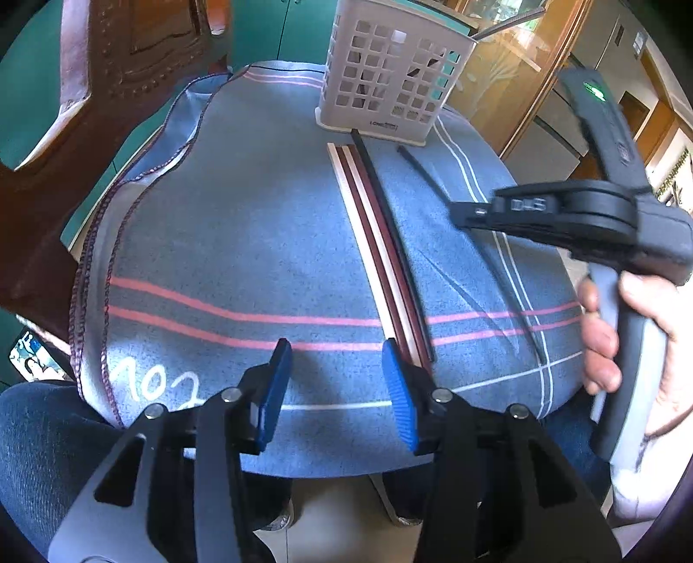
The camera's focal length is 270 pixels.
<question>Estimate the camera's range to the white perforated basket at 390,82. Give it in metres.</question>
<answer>About 0.198 metres from the camera.</answer>
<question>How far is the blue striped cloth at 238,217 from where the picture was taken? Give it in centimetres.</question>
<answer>The blue striped cloth at 238,217 sits about 15.2 centimetres away.</answer>
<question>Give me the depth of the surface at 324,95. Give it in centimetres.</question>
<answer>That's 21.6 centimetres.</answer>
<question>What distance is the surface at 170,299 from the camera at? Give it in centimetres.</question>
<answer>10.9 centimetres from the camera.</answer>
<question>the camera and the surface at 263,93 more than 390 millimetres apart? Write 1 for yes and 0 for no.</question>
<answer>0</answer>
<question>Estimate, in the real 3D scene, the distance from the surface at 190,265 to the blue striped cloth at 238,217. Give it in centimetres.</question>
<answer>The distance is about 4.5 centimetres.</answer>
